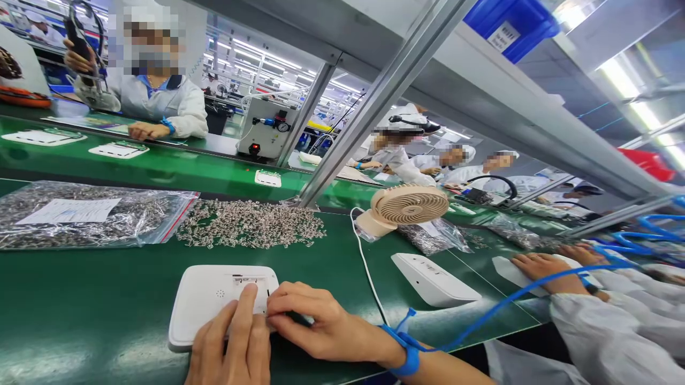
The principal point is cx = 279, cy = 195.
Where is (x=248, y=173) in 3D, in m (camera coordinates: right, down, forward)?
(-0.144, -0.131, 0.786)

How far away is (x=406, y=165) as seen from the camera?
1261 millimetres

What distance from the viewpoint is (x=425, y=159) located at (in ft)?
5.526

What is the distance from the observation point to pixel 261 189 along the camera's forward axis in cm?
83.8

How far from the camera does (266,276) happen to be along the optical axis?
247 mm

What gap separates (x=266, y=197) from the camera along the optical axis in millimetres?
871

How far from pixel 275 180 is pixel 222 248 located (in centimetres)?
33.9

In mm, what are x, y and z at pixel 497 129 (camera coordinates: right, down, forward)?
(935, -373, 734)

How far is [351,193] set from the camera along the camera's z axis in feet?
4.770

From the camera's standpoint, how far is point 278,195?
2.826ft

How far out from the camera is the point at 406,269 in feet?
1.169

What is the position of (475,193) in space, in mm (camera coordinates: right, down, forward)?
(1674, -13, 1470)

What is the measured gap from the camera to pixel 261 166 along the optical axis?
0.760 m

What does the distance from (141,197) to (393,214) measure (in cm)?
54.7
